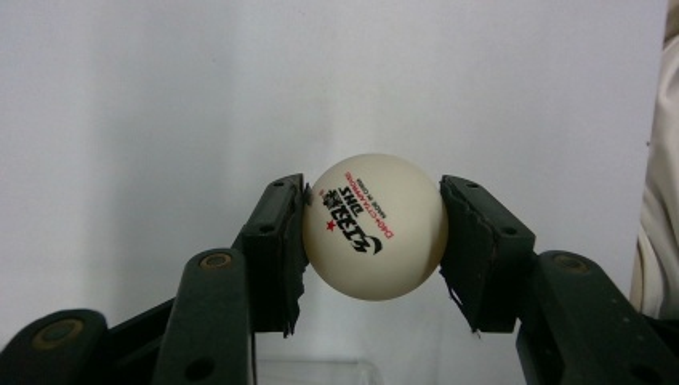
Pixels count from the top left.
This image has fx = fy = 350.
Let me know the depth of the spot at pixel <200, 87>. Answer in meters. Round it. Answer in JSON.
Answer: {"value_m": 0.19}
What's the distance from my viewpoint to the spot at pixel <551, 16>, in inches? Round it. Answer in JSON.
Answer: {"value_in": 8}
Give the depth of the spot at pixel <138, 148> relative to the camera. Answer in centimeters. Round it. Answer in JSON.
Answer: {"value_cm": 19}
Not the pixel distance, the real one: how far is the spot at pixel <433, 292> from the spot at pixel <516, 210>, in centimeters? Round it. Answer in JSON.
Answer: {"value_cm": 7}
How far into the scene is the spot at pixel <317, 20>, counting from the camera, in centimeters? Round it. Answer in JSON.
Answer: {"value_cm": 19}
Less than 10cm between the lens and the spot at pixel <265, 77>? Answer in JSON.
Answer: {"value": false}
